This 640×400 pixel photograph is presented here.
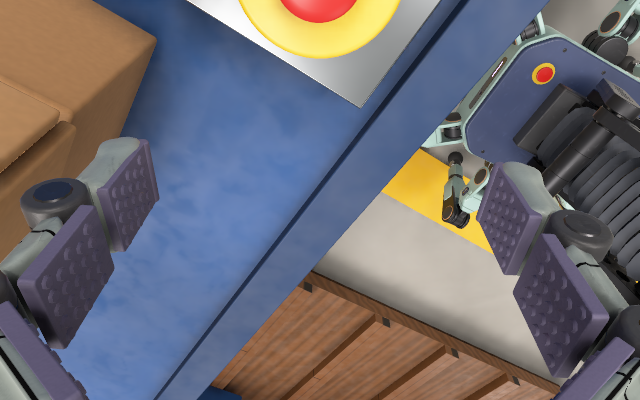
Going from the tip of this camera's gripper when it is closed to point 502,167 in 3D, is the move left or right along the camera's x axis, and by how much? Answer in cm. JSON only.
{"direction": "right", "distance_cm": 5.5}

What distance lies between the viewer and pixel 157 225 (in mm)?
418

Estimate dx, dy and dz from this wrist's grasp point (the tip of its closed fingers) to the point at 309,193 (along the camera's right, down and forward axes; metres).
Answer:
(-0.010, 0.001, 0.252)

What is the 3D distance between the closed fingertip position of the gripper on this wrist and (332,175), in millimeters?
224

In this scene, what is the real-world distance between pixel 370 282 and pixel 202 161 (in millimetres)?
1454

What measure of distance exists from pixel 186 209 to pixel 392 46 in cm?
24.0

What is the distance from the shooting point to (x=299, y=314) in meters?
1.66

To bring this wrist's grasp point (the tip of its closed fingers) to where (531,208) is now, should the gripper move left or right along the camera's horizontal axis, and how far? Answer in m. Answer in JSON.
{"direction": "right", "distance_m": 0.056}

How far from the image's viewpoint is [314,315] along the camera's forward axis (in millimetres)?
1661

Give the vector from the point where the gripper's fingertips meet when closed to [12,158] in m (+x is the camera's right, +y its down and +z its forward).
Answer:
(-0.118, -0.009, 0.025)

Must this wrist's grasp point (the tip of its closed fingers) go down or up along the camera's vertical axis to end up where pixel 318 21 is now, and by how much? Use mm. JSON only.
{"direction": "up", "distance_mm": 82}

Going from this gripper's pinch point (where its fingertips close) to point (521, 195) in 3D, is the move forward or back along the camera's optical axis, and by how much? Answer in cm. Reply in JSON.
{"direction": "back", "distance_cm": 2.1}

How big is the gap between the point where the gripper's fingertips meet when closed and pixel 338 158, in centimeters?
23.2

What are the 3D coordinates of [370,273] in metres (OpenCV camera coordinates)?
(0.201, 0.293, 1.717)

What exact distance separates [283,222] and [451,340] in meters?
1.60

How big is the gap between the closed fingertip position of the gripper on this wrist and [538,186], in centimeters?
6.5

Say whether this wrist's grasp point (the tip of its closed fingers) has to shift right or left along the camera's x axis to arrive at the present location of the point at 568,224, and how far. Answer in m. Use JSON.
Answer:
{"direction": "right", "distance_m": 0.061}

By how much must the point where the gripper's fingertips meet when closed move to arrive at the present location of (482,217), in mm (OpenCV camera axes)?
(53, 13, 1)

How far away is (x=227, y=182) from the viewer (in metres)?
0.39

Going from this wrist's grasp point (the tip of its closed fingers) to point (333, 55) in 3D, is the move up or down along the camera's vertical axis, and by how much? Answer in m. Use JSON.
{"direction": "up", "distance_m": 0.073}
